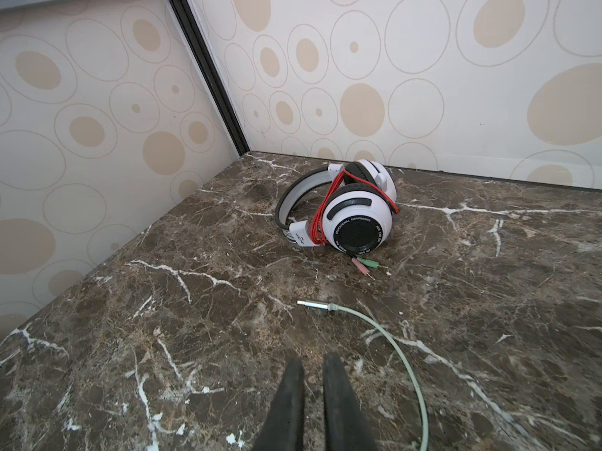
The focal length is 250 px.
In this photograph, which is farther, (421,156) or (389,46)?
(421,156)

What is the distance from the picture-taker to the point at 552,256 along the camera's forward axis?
0.954 ft

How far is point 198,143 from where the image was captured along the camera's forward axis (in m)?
0.750

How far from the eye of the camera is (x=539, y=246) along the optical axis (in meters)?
0.306

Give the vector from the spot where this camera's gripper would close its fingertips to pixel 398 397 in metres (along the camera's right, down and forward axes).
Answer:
(0.091, 0.108, 0.149)

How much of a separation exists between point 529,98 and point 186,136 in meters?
0.754

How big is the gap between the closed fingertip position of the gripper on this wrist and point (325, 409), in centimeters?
2.0

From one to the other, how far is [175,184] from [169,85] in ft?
0.779

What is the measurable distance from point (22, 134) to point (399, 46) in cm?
70.1

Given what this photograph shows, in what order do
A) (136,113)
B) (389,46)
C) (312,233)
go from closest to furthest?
(312,233) < (389,46) < (136,113)

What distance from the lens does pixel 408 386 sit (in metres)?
0.247

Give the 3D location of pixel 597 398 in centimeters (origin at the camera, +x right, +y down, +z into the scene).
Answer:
(24.8, 13.6, 19.9)

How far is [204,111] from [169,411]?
68.7 centimetres

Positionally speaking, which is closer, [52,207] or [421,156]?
[421,156]

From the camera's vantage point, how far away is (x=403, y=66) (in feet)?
1.418

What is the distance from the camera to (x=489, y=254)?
12.51 inches

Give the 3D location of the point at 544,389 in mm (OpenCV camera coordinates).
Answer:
(216, 136, 213)

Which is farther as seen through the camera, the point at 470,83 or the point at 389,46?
the point at 389,46

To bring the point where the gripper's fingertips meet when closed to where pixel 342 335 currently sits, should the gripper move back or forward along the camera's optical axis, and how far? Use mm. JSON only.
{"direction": "forward", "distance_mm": 208}

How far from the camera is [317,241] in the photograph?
390mm

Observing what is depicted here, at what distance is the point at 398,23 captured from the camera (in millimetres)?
399

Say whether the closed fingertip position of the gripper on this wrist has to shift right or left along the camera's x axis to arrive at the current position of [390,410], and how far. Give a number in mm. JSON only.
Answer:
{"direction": "right", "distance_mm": 82}

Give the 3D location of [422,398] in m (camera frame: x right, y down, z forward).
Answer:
(0.116, 0.154, 0.236)

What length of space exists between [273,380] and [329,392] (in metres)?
0.252

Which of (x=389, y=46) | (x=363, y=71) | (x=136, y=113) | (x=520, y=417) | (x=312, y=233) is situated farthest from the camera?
(x=136, y=113)

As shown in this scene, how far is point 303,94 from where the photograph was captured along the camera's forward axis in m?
0.594

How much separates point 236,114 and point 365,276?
0.645m
